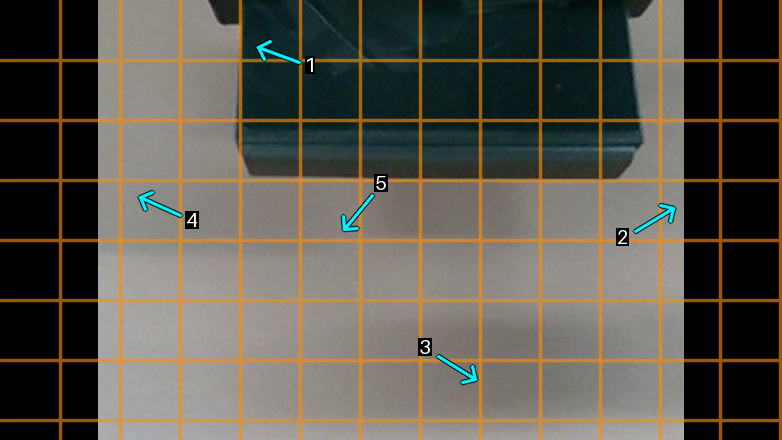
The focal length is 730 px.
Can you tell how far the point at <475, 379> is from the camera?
About 20.0 cm

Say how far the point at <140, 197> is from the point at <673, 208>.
About 15.9 cm

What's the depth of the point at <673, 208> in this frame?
About 22.4 cm

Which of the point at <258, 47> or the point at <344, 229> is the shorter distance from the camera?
The point at <258, 47>

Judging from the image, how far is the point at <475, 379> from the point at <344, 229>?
About 5.6 cm

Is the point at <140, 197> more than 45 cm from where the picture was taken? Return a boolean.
False

